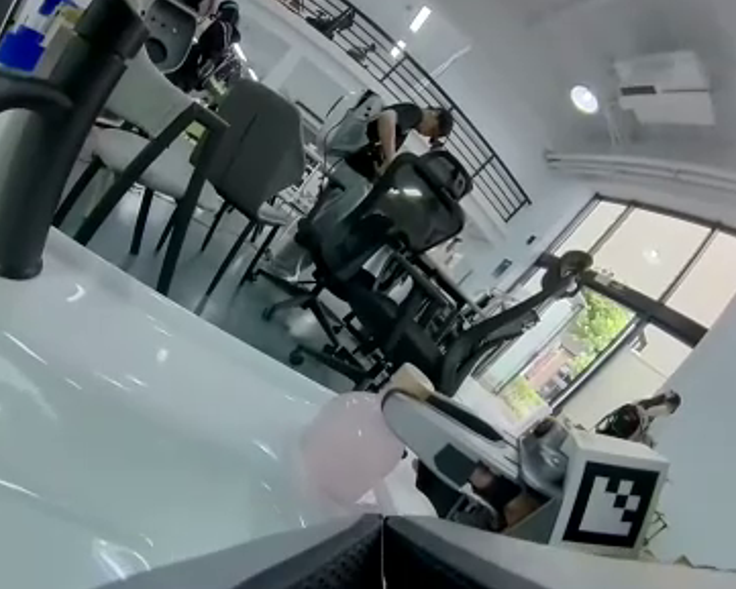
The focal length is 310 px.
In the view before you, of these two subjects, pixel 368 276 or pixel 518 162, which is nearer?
pixel 368 276

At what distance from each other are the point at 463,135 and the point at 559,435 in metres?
6.849

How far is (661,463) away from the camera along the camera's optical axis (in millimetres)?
113

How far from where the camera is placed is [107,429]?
130mm

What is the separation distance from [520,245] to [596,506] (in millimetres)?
6705

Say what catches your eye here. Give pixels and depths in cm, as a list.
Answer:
- bottle (341, 455): 20.3 cm

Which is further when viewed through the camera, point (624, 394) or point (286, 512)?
point (624, 394)

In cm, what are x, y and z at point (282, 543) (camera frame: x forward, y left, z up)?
(6.8, 2.6, -6.9)

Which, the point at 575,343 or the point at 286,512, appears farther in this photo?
the point at 575,343

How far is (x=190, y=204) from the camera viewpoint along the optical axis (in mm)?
749

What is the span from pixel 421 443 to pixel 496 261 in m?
6.703

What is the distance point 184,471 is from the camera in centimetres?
14.2

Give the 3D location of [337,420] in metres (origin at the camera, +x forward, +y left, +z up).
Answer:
(0.214, 0.024, -0.093)

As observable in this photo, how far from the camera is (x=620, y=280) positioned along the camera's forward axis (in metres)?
3.990

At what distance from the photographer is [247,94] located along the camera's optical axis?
3.349 ft

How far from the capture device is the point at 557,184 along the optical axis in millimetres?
6155

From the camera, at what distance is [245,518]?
0.140 meters

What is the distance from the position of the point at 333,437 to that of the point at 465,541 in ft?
0.516
